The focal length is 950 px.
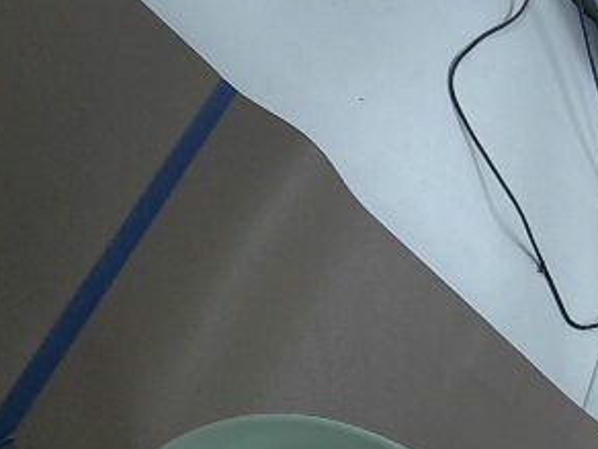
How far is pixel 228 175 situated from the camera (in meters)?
0.459

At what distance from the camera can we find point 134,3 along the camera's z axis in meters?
0.452

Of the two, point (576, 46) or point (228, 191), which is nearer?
point (228, 191)

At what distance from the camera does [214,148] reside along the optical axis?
45.8cm

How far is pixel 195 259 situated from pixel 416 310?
0.134 m

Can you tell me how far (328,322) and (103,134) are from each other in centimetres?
13.9

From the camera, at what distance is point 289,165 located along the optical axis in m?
0.481

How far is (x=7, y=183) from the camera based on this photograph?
39.7cm

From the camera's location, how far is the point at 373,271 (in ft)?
1.635

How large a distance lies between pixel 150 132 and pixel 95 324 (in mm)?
92

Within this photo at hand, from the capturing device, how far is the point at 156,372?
415mm

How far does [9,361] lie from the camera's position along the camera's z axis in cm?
38.1

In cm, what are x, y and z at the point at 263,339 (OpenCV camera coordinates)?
(-1.7, 5.4, 45.0)

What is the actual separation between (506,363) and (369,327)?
10.5cm

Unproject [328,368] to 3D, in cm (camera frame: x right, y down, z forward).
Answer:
(1.4, 7.1, 46.8)

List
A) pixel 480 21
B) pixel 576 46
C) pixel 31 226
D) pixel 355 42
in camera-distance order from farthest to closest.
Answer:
1. pixel 576 46
2. pixel 480 21
3. pixel 355 42
4. pixel 31 226

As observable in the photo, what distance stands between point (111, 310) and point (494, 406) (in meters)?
0.234

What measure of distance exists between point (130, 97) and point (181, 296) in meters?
0.091

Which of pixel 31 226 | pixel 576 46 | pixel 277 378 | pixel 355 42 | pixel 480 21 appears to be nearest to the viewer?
pixel 31 226

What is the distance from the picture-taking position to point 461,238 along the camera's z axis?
0.700m

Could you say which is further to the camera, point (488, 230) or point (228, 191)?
point (488, 230)

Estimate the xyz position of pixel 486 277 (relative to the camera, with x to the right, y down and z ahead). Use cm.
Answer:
(14.0, 4.0, 70.6)

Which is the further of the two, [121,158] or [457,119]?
[457,119]
